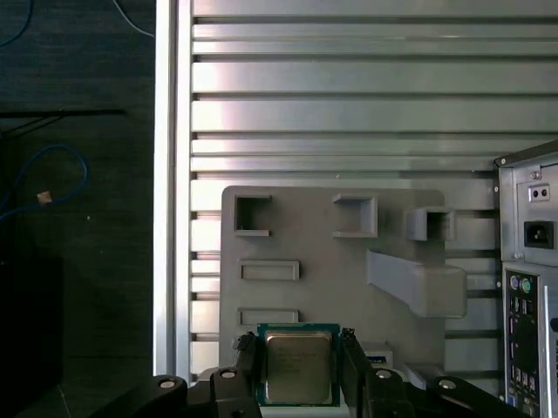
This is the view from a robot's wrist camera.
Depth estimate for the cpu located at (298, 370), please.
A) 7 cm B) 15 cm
B
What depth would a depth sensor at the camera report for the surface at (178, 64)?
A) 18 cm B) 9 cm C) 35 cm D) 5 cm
C
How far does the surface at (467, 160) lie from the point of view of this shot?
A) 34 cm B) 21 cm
A
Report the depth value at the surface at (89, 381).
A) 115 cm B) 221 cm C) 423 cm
A
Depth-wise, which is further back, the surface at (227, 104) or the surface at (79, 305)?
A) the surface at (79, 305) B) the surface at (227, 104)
A
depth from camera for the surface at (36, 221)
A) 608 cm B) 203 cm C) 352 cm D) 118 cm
D
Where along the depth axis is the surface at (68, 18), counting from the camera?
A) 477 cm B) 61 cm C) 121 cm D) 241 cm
C
